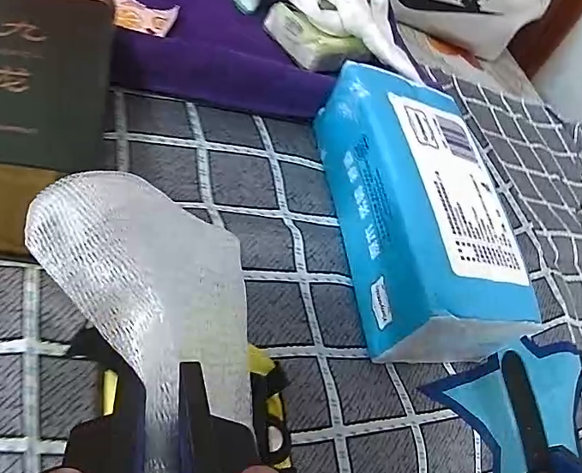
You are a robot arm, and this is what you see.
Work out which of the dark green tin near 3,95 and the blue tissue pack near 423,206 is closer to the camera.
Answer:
The dark green tin.
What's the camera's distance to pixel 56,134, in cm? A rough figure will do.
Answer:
Roughly 16 centimeters.
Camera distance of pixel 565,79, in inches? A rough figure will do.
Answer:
Roughly 28 inches.
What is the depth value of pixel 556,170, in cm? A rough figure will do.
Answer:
Roughly 50 centimeters.
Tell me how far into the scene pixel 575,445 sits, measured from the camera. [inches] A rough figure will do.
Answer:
Roughly 11 inches.
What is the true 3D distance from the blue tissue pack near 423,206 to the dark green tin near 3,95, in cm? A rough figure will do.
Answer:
Roughly 18 centimeters.
